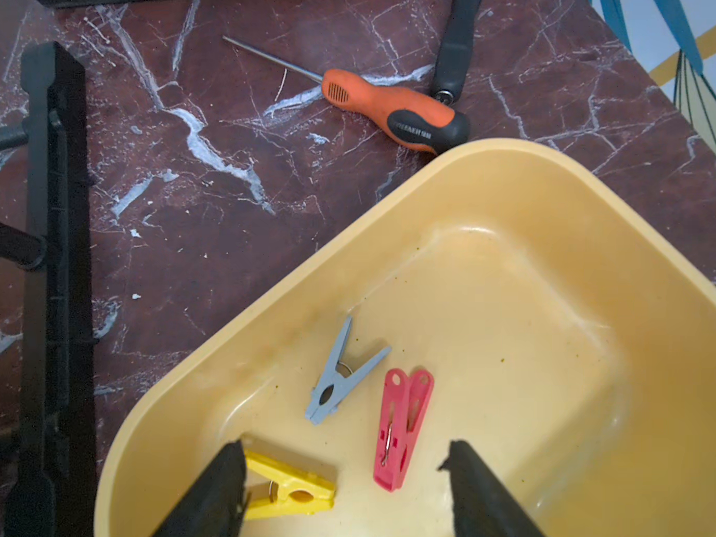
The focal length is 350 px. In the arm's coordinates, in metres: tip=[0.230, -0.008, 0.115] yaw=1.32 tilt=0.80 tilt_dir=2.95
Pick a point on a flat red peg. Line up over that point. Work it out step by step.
Flat red peg: pixel (399, 429)
Spot straight below the gripper: (357, 426)
Offset right in the image ≈ 0.022 m
Offset up in the image ≈ 0.000 m
Image right, in the arm's axes = (cos(yaw), sin(yaw)) = (cos(1.32), sin(1.32)) = (0.248, 0.969)
Image up, in the arm's axes = (-sin(yaw), cos(yaw)) = (-0.969, 0.248)
Move = offset right · image right + offset up · image up = 0.022 · (0.248, 0.969) + 0.000 · (-0.969, 0.248) = (0.005, 0.021) m
Goal = tip + move = (0.230, -0.008) + (0.005, 0.021) = (0.235, 0.013) m
Length of the move = √(0.005² + 0.021²) = 0.022 m
Lined up to begin with (within 0.02 m)? 0.022 ≥ 0.02, so no
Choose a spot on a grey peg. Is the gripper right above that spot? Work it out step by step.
Grey peg: pixel (342, 370)
Spot straight below the gripper: (357, 426)
Offset right in the image ≈ -0.008 m
Offset up in the image ≈ 0.027 m
Image right, in the arm's axes = (cos(yaw), sin(yaw)) = (cos(1.32), sin(1.32)) = (0.248, 0.969)
Image up, in the arm's axes = (-sin(yaw), cos(yaw)) = (-0.969, 0.248)
Move = offset right · image right + offset up · image up = -0.008 · (0.248, 0.969) + 0.027 · (-0.969, 0.248) = (-0.028, -0.001) m
Goal = tip + move = (0.230, -0.008) + (-0.028, -0.001) = (0.202, -0.009) m
Length of the move = √((-0.028)² + (-0.001)²) = 0.028 m
Lined up (within 0.02 m)? 0.028 ≥ 0.02, so no
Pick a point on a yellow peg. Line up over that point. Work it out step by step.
Yellow peg: pixel (290, 485)
Spot straight below the gripper: (357, 426)
Offset right in the image ≈ -0.033 m
Offset up in the image ≈ -0.025 m
Image right, in the arm's axes = (cos(yaw), sin(yaw)) = (cos(1.32), sin(1.32)) = (0.248, 0.969)
Image up, in the arm's axes = (-sin(yaw), cos(yaw)) = (-0.969, 0.248)
Move = offset right · image right + offset up · image up = -0.033 · (0.248, 0.969) + (-0.025) · (-0.969, 0.248) = (0.016, -0.038) m
Goal = tip + move = (0.230, -0.008) + (0.016, -0.038) = (0.246, -0.046) m
Length of the move = √(0.016² + (-0.038)²) = 0.041 m
Lined up to begin with (within 0.02 m)? 0.041 ≥ 0.02, so no
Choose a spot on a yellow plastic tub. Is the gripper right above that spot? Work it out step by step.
Yellow plastic tub: pixel (528, 179)
Spot straight below the gripper: (357, 426)
Offset right in the image ≈ 0.086 m
Offset up in the image ≈ 0.109 m
Image right, in the arm's axes = (cos(yaw), sin(yaw)) = (cos(1.32), sin(1.32)) = (0.248, 0.969)
Image up, in the arm's axes = (-sin(yaw), cos(yaw)) = (-0.969, 0.248)
Move = offset right · image right + offset up · image up = 0.086 · (0.248, 0.969) + 0.109 · (-0.969, 0.248) = (-0.084, 0.110) m
Goal = tip + move = (0.230, -0.008) + (-0.084, 0.110) = (0.146, 0.102) m
Length of the move = √((-0.084)² + 0.110²) = 0.138 m
Lined up (within 0.02 m)? 0.138 ≥ 0.02, so no
